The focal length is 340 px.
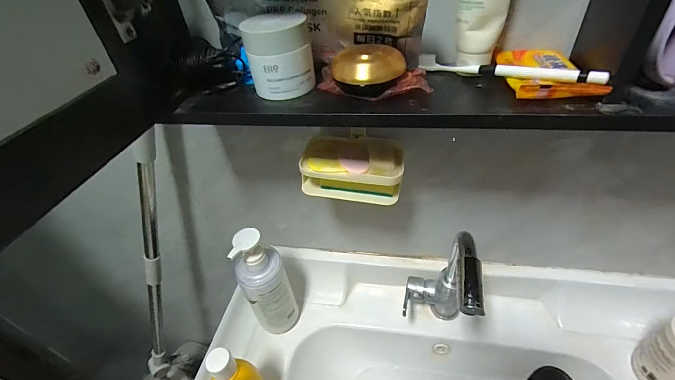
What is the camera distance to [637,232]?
551 millimetres

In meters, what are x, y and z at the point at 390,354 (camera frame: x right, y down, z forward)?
(0.106, 0.328, 0.674)

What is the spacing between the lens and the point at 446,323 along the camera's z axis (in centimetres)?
63.3

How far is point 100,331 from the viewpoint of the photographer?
133.7cm

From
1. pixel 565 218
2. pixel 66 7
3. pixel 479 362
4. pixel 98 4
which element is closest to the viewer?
pixel 98 4

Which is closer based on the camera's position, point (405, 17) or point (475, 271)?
point (405, 17)

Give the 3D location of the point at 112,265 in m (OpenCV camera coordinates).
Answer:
(-0.830, 0.277, 1.248)

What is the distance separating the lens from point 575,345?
578 millimetres

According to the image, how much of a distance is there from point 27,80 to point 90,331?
4.554 ft

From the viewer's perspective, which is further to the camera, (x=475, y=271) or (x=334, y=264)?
(x=334, y=264)

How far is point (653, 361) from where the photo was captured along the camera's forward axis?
486 millimetres

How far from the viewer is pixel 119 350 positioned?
141.8 cm

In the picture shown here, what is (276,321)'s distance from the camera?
60.5cm

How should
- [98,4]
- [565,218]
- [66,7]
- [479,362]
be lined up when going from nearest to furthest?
[98,4], [66,7], [565,218], [479,362]

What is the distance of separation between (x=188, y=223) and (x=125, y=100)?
45.9 centimetres

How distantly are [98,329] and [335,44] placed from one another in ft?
4.924

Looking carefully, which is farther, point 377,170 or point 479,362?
point 479,362

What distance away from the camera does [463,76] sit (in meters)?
0.372

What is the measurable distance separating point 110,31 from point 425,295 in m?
0.570

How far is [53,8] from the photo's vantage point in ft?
0.998

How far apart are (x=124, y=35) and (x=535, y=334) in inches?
29.12

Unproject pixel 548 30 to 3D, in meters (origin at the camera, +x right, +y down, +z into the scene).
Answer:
(0.228, -0.172, 0.361)

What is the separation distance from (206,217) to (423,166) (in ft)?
1.463
